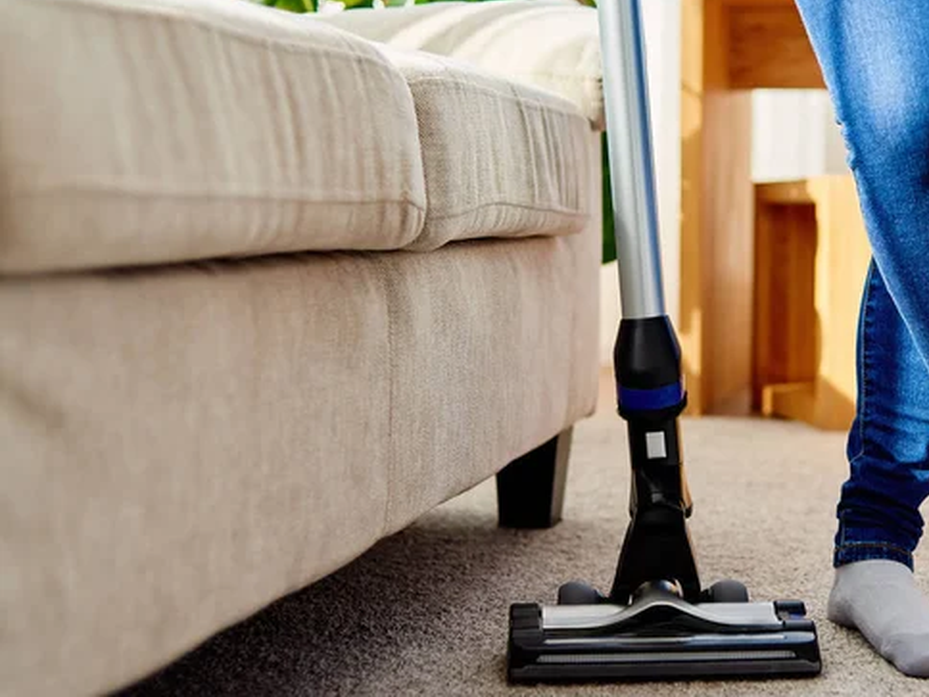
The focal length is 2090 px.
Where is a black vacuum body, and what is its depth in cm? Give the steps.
Pixel: (657, 567)
Edge pixels: (642, 321), (665, 678)
Size in pixels = sqrt((665 - 642)**2 + (678 - 321)**2) = 358 px
Actual size ~ 30.2 cm
Distance = focal length * actual size / size in pixels = 2090 * 30.2 / 358 = 176.3 cm
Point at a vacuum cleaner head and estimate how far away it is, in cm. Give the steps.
Pixel: (659, 640)
Edge pixels: (509, 640), (812, 636)
Size in pixels = sqrt((812 - 509)**2 + (640 - 636)**2) = 303 px
Actual size ~ 25.3 cm
Distance = focal length * actual size / size in pixels = 2090 * 25.3 / 303 = 174.5 cm
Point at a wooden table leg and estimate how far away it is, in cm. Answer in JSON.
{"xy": [714, 217], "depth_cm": 346.8}
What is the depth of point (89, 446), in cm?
133.0
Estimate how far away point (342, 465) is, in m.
1.602
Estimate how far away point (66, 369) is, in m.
1.320
